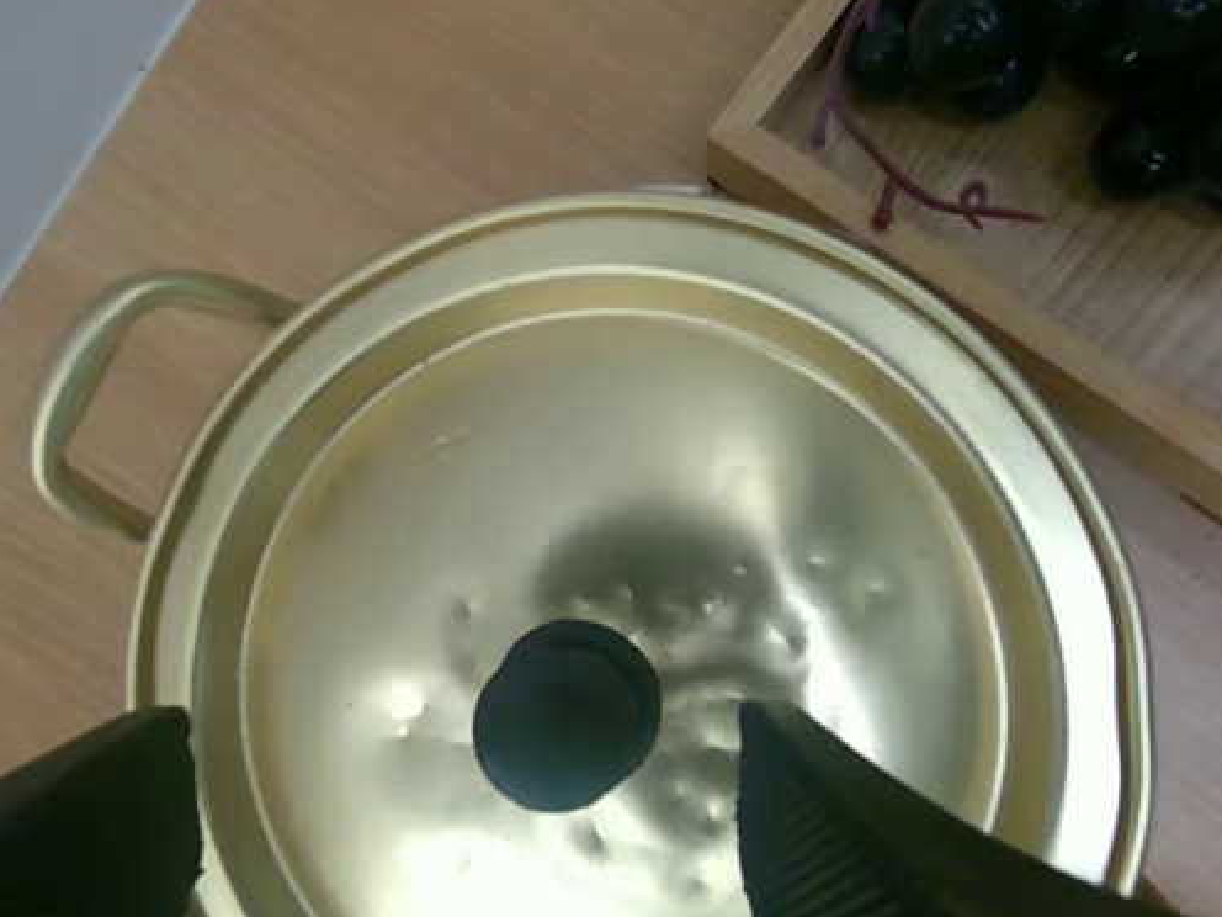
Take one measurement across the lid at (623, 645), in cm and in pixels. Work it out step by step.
Actual size ≈ 16.8 cm
Edge pixels: (134, 645), (1139, 645)
Apparent size = 1139 - 134 = 1005 px
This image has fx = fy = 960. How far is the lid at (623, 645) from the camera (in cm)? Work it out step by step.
Depth = focal length * actual size / apparent size = 960 * 16.8 / 1005 = 16.0 cm
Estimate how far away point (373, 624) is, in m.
0.171
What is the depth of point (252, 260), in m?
0.256
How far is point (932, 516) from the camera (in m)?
0.154
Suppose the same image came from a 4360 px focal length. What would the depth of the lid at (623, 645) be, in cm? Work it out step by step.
Depth = focal length * actual size / apparent size = 4360 * 16.8 / 1005 = 72.9 cm
